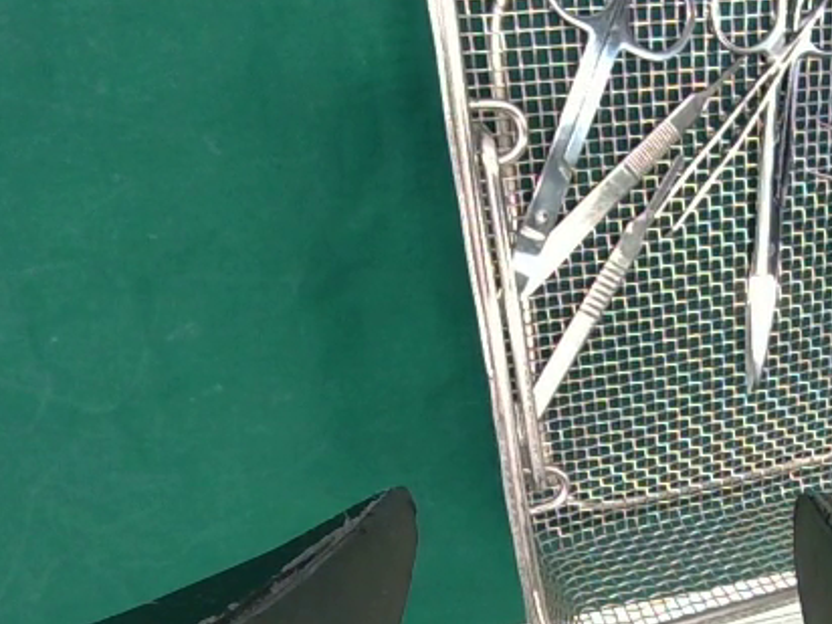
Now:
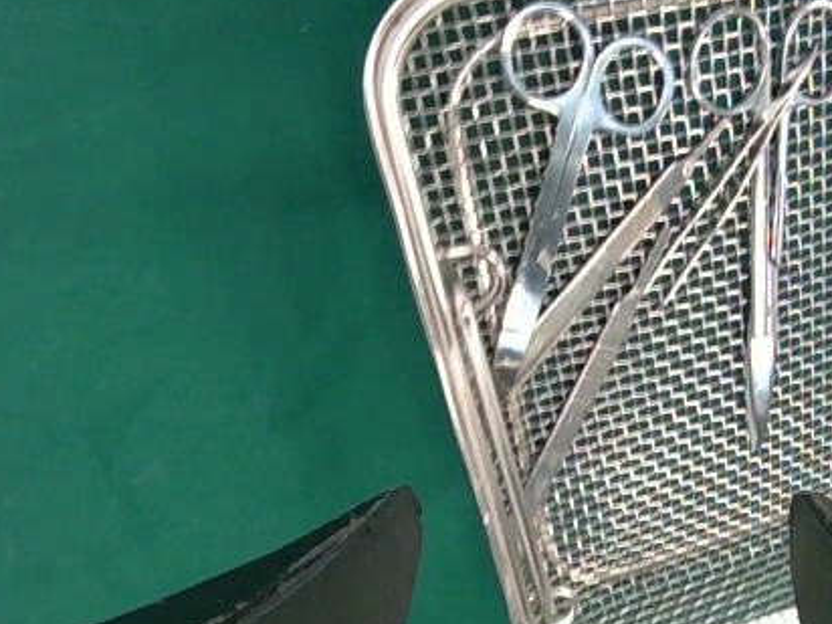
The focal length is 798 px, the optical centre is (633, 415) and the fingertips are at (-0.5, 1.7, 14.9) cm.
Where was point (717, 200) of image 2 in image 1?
[729, 135]
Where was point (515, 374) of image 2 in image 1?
[530, 279]
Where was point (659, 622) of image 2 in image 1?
[649, 560]
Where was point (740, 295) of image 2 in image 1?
[745, 233]
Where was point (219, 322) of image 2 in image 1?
[265, 190]
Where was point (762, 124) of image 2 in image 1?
[773, 65]
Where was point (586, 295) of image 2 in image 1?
[601, 210]
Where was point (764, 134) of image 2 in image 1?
[774, 75]
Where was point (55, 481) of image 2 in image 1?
[98, 323]
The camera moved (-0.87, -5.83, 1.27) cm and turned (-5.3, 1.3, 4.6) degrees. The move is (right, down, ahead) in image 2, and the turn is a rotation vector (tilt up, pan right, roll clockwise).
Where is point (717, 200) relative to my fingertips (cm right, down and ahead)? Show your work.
In image 1: (729, 135)
Lens distortion: small
Without the rotation = (729, 135) rotated by (5.3, -1.3, -4.6) degrees = (687, 43)
Shift in y = 43 - 200 = -157 px
Pixels from centre = 43 - 415 = -372 px
Depth = (focal length * move down - pixels from centre * move ahead) / shift = (798 * (-5.83) - (-372) * 1.27) / (-157) = (-4652.34 - (-472.44)) / (-157) = -4179.9 / (-157) = 26.6 cm
Right of the camera = (x - centre x) * depth / focal length = (717 - 633) * 26.6 / 798 = 2.8 cm
Down from the camera = (y - centre y) * depth / focal length = (200 - 415) * 26.6 / 798 = -7.2 cm
Offset = (right, down, depth) - fingertips = (2.8, -7.2, 26.6) - (-0.5, 1.7, 14.9) = (3.3, -8.9, 11.7) cm
Between the fingers? no
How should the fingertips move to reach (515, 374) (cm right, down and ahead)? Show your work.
In image 1: (530, 279)
Lens distortion: small
Without the rotation = (530, 279) rotated by (5.3, -1.3, -4.6) degrees = (495, 211)
Shift in y = 211 - 374 = -163 px
Pixels from centre = 211 - 415 = -204 px
Depth = (focal length * move down - pixels from centre * move ahead) / shift = (798 * (-5.83) - (-204) * 1.27) / (-163) = (-4652.34 - (-259.08)) / (-163) = -4393.26 / (-163) = 27.0 cm
Right of the camera = (x - centre x) * depth / focal length = (515 - 633) * 27.0 / 798 = -4.0 cm
Down from the camera = (y - centre y) * depth / focal length = (374 - 415) * 27.0 / 798 = -1.4 cm
Offset = (right, down, depth) - fingertips = (-4.0, -1.4, 27.0) - (-0.5, 1.7, 14.9) = (-3.5, -3.1, 12.1) cm
Between the fingers? no
